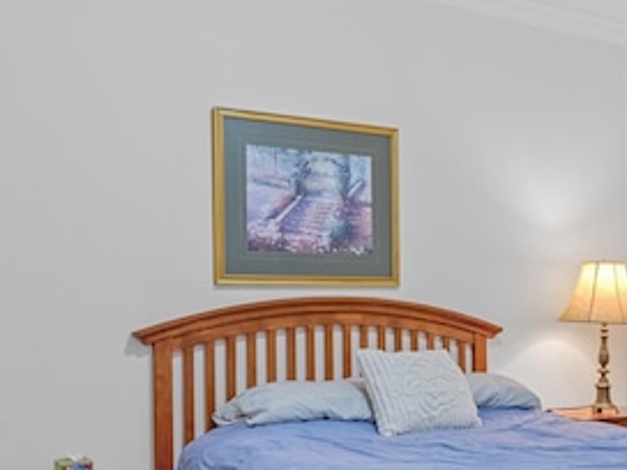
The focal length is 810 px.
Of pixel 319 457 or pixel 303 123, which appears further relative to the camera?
pixel 303 123

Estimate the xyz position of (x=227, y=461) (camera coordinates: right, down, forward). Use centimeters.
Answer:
(-28, 74, 259)

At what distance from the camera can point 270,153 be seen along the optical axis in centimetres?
347

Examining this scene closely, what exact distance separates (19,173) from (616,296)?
275cm

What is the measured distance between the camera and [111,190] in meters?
3.14

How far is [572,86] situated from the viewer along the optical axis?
434cm

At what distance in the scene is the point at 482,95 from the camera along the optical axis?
13.3ft

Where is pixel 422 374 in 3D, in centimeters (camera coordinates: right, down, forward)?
(42, 54, 304)

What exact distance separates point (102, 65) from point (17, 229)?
71 cm

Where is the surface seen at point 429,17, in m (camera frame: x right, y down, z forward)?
(0.56, -1.02, 3.96)

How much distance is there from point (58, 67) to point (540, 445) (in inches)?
85.8

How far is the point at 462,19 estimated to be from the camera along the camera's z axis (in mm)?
4051

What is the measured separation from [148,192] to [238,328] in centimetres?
64

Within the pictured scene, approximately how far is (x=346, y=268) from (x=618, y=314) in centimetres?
139

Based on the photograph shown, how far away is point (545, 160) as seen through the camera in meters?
4.21

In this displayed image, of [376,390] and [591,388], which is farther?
[591,388]

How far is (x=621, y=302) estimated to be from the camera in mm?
3901

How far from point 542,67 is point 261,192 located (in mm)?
1765

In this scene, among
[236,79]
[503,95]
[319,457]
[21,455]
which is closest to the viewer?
[319,457]

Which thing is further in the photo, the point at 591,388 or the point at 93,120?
the point at 591,388

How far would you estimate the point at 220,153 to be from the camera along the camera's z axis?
132 inches

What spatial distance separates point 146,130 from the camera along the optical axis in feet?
10.6

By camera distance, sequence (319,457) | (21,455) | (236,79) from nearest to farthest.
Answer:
(319,457)
(21,455)
(236,79)
